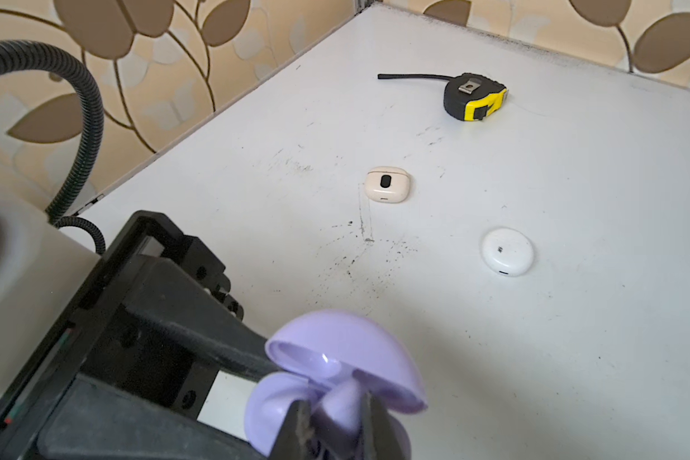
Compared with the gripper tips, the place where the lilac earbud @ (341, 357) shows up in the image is higher.
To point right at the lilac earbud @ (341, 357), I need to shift 0 cm to the right and 1 cm up.
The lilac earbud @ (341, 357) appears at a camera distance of 10 cm.
